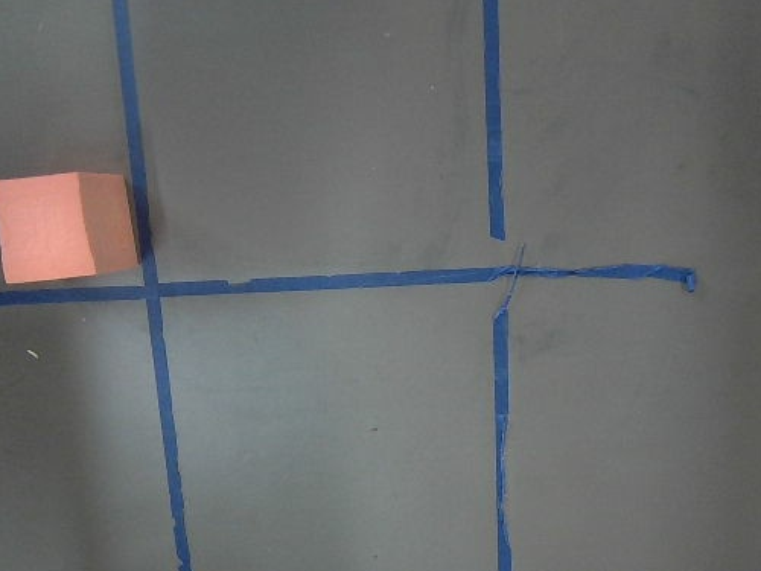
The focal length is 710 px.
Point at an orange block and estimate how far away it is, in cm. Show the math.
Position in the image: (63, 224)
Edge pixels: (59, 174), (69, 277)
Span in pixels = √((69 - 59)² + (277 - 174)²) = 103 px
True span ≈ 6.2 cm
Depth = focal length · true span / span in pixels = 710 · 6.2 / 103 = 42.7 cm
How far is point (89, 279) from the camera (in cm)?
49.6
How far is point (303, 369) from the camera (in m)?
0.504
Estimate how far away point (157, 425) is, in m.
0.515
